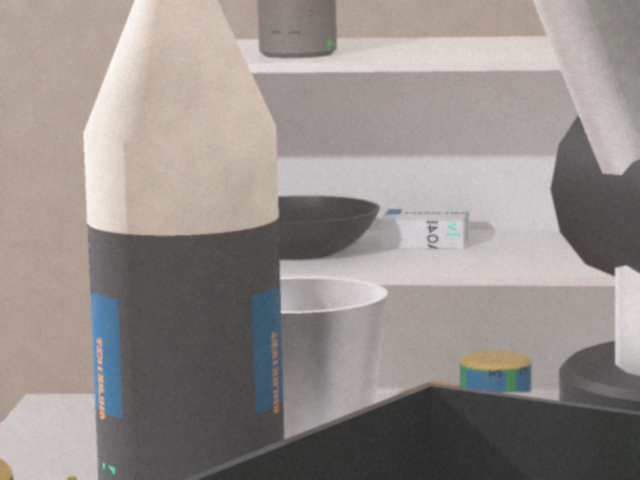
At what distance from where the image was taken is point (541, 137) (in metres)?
2.440

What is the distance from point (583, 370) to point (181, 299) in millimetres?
315

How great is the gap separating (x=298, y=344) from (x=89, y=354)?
331.0 cm

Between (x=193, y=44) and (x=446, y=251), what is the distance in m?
1.504

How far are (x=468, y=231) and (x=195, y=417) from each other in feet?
5.144

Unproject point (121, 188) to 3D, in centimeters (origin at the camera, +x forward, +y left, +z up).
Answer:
(85.3, 7.6, 2.0)

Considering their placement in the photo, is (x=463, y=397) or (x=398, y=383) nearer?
(x=463, y=397)

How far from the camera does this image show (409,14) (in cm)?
462.2

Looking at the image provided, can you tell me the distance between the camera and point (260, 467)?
0.821 metres

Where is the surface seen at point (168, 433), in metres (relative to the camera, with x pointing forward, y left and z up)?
(0.864, 0.059, -0.075)

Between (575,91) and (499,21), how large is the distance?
12.261 ft

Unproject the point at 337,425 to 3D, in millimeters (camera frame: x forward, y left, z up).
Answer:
(861, -7, -72)

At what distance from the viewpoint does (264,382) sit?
87.7 centimetres

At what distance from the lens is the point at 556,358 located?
2.482 meters

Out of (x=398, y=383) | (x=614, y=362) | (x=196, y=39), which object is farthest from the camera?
(x=398, y=383)

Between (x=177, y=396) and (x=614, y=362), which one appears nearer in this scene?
(x=177, y=396)

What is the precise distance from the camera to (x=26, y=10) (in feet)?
13.369

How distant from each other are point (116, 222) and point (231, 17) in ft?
11.554

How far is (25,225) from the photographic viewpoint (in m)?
4.131

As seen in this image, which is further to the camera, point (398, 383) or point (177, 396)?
point (398, 383)

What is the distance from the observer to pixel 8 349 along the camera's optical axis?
4143 mm

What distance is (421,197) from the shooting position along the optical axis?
8.105 feet

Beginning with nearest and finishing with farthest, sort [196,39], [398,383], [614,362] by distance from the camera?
[196,39]
[614,362]
[398,383]
